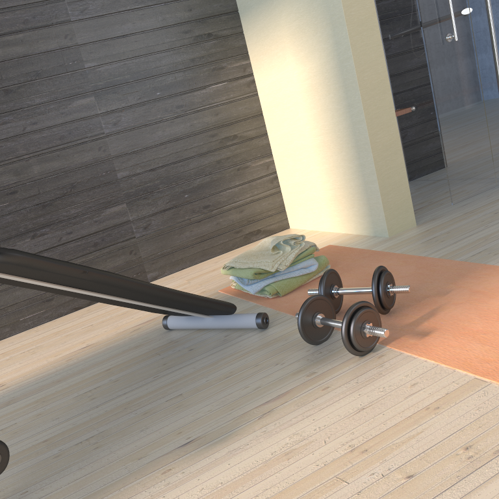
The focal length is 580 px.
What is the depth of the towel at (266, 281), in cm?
275.8
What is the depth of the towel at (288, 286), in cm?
278.1
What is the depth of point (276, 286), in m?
2.715
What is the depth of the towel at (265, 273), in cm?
277.0
